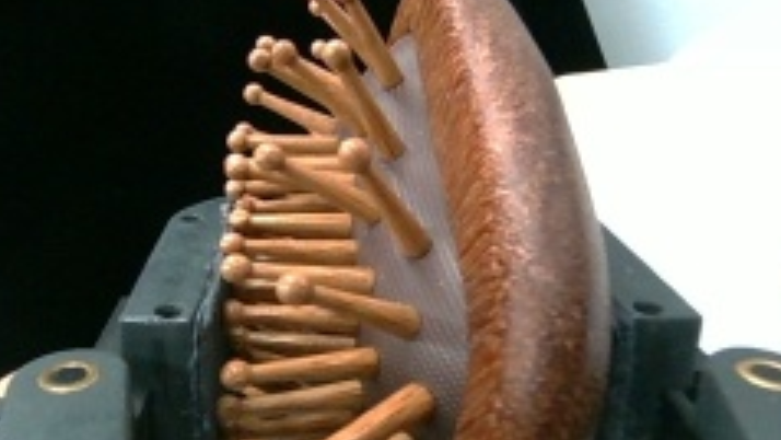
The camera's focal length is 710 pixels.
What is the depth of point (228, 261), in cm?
8.9
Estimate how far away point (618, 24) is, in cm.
161.0
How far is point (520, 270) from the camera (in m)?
0.066
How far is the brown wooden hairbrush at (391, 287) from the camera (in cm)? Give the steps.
Physical size ≈ 4.5 cm
Edge pixels: (224, 266), (608, 316)
Size in the image = √((608 - 224)² + (316 - 266)²) = 387 px
Depth = focal length · physical size / size in the image = 710 · 4.5 / 387 = 8.3 cm
